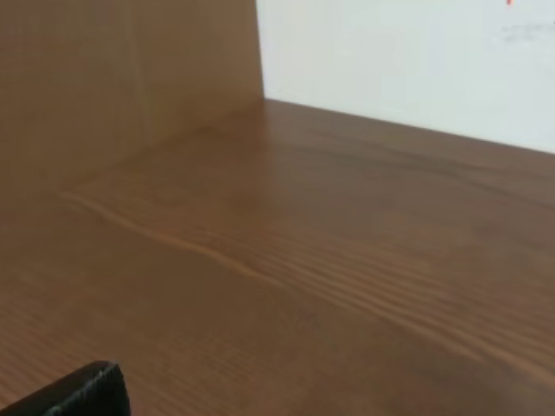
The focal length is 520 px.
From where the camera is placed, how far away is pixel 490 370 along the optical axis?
309 mm

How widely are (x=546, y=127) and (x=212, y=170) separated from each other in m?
0.388

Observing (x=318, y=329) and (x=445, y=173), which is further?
(x=445, y=173)

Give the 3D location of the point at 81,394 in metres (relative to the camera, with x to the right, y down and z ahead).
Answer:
(-0.031, 0.030, 0.087)

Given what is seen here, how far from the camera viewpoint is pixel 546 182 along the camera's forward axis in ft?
1.665

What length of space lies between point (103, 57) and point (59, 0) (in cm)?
6.8

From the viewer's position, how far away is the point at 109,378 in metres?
0.096

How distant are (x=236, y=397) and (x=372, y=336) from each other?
9.8 centimetres

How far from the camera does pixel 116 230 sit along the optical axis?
503 mm

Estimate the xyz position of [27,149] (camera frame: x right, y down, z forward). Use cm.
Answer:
(-24.0, -5.7, 54.3)

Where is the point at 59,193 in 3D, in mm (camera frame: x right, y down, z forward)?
(-224, -15, 578)

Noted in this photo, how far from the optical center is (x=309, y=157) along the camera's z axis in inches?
23.96

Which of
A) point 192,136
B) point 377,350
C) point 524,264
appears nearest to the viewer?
point 377,350

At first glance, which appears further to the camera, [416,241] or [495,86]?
[495,86]

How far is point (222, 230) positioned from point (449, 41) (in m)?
0.350

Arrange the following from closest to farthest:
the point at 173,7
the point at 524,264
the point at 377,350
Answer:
1. the point at 377,350
2. the point at 524,264
3. the point at 173,7

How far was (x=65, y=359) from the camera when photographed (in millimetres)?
364

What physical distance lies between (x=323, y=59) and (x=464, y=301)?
0.445 m

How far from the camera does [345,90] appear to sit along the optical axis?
70.9 centimetres

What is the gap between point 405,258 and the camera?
42.0 cm

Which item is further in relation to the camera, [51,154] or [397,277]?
[51,154]

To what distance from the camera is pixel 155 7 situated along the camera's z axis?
0.618 m

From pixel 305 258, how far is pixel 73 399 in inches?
13.98
